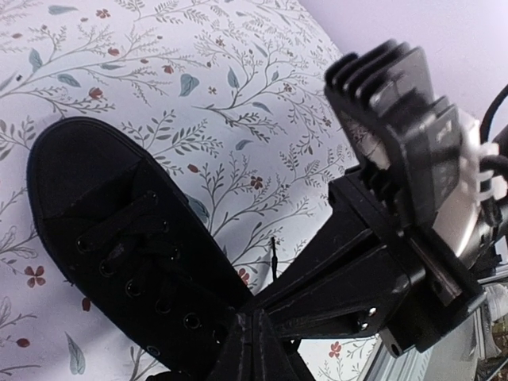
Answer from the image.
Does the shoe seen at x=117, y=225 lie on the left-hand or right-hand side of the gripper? Confirmed: left.
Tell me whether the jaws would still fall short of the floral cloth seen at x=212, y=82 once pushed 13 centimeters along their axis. yep
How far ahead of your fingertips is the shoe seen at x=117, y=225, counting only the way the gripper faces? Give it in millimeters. Around 37 millimeters to go.
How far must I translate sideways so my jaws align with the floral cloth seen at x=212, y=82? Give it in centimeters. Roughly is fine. Close to 4 centimeters left.
